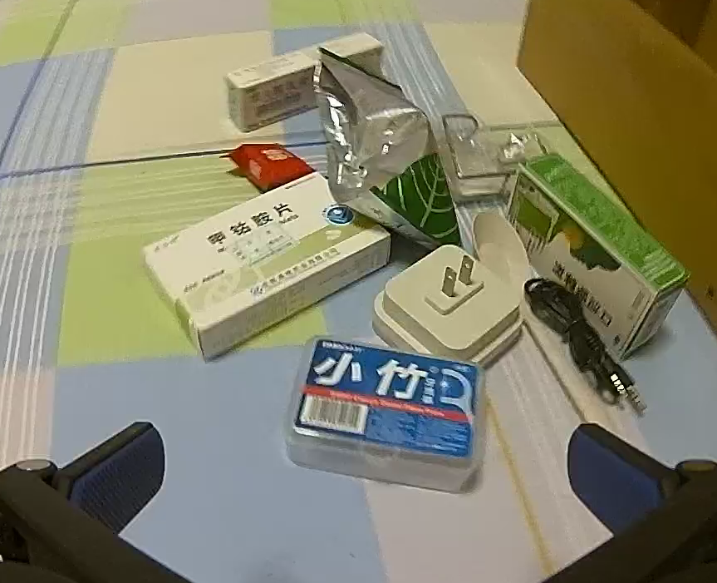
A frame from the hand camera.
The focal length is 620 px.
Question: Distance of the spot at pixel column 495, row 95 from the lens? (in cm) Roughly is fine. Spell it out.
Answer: Forty-eight centimetres.

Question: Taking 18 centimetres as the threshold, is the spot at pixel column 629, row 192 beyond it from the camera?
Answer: Yes.

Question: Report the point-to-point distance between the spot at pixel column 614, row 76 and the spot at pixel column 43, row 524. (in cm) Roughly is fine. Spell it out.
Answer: Forty-two centimetres.

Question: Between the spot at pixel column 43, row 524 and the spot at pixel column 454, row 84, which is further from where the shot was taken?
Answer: The spot at pixel column 454, row 84.

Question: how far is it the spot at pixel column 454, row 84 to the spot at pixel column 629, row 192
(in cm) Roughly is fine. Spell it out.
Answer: Eighteen centimetres.

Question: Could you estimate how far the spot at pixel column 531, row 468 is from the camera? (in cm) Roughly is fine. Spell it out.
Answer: Twenty-eight centimetres.

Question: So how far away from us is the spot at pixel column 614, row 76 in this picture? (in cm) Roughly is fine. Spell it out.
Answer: Thirty-eight centimetres.

